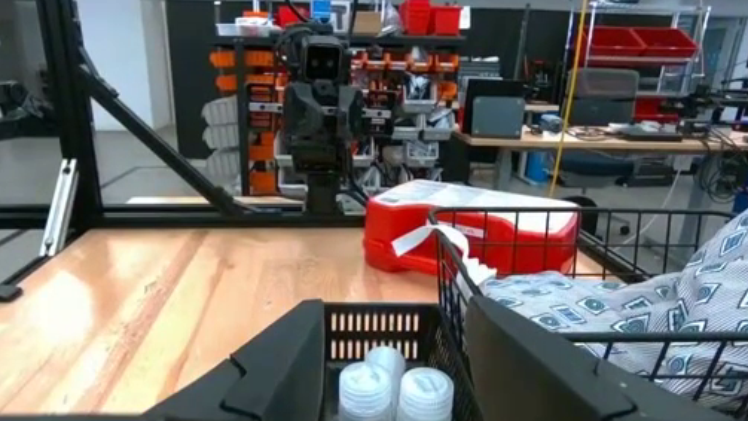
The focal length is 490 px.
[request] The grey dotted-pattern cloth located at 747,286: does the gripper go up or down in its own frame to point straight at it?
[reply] It's down in the gripper's frame.
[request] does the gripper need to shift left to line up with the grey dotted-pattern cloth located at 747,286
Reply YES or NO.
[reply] NO.
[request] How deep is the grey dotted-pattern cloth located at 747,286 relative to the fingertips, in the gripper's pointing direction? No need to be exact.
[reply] That'd be 18 centimeters.
